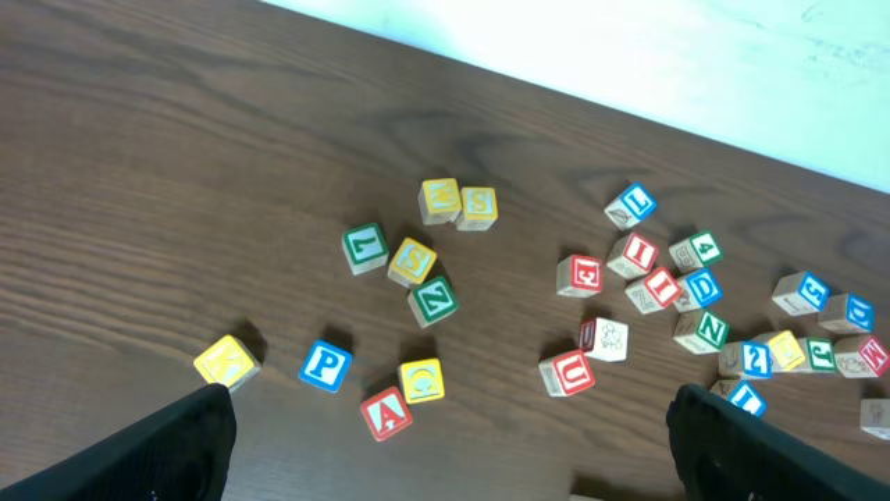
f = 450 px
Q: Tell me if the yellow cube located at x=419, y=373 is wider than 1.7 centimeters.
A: yes
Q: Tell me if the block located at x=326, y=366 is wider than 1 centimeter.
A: yes
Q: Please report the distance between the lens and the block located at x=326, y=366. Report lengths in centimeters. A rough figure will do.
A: 33 centimeters
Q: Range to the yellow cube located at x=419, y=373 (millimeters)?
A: 343 millimeters
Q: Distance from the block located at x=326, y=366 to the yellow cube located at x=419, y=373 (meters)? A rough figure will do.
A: 0.07 meters
